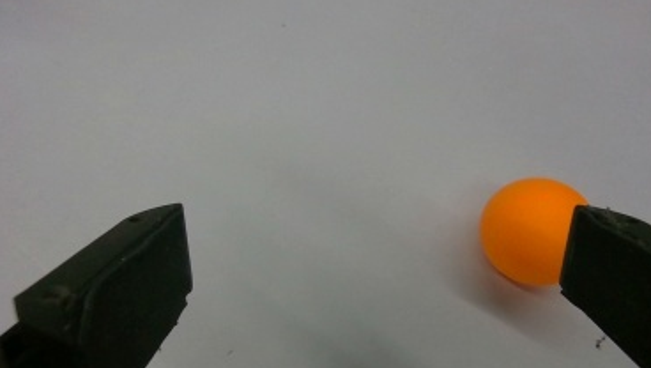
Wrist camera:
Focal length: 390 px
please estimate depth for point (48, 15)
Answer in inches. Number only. 10.1
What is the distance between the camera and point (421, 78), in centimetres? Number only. 21.9
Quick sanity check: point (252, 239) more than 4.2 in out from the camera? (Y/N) Y.
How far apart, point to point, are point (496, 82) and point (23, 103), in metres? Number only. 0.260
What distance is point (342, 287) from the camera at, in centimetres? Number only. 15.4
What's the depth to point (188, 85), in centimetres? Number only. 21.9
